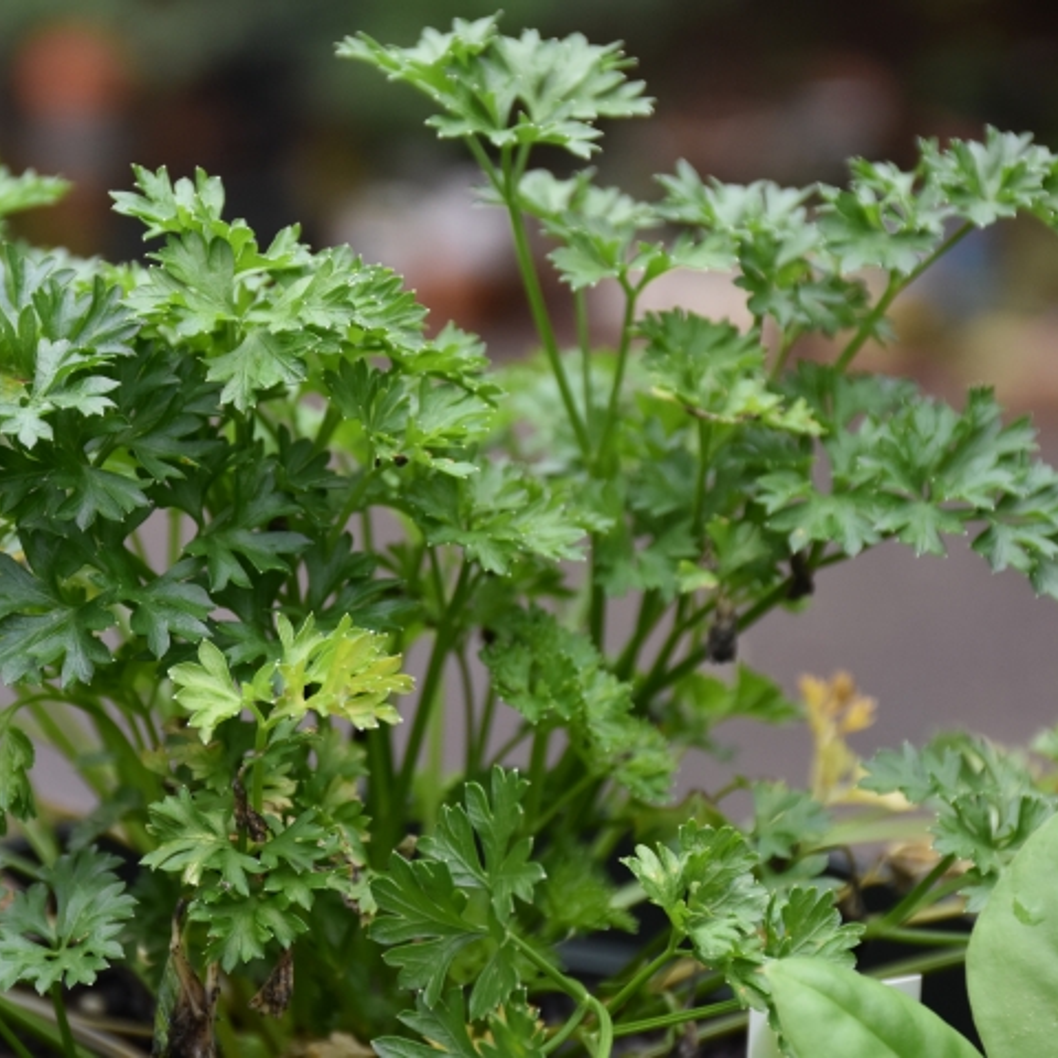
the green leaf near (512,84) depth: 15.1 inches
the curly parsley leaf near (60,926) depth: 14.1 inches
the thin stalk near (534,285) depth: 15.5 inches
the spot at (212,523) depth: 14.1 inches
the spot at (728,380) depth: 15.4 inches
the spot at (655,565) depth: 15.6 inches
